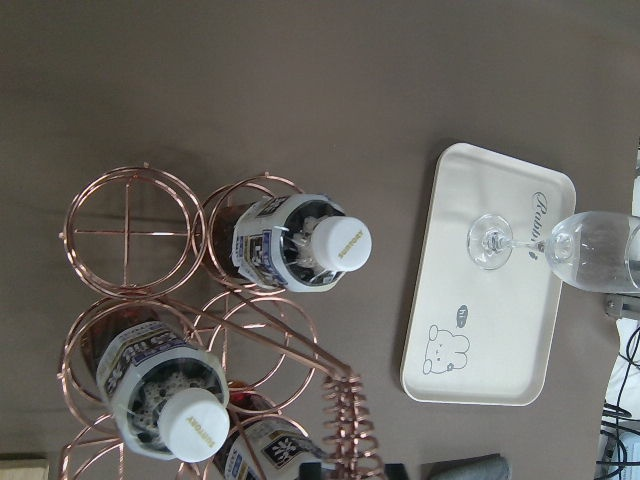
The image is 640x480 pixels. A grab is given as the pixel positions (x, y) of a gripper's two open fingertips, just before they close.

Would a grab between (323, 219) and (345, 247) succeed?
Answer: No

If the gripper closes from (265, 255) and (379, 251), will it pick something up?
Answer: Yes

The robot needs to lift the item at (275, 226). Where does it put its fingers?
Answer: [[307, 302], [330, 194]]

